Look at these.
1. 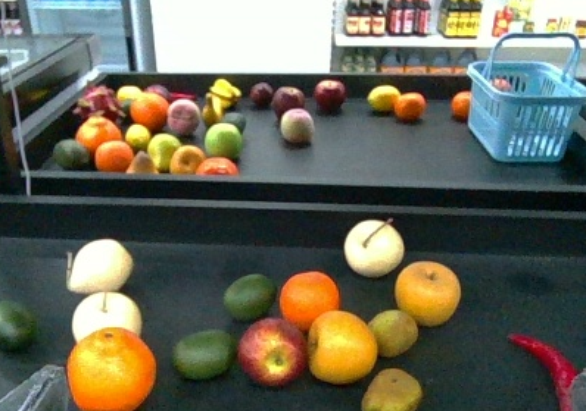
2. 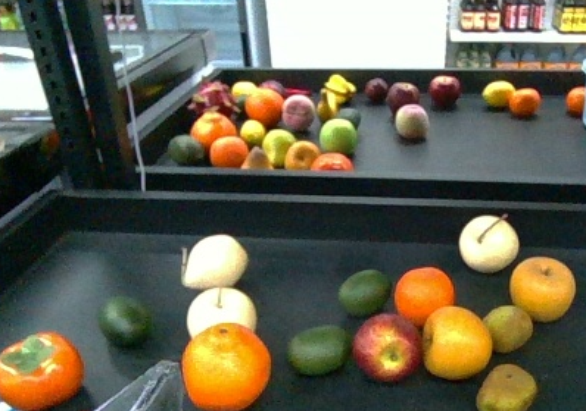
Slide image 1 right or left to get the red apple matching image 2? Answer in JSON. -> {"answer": "right"}
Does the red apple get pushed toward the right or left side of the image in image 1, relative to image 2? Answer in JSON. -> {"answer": "left"}
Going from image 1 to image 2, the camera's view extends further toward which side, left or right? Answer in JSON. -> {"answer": "left"}
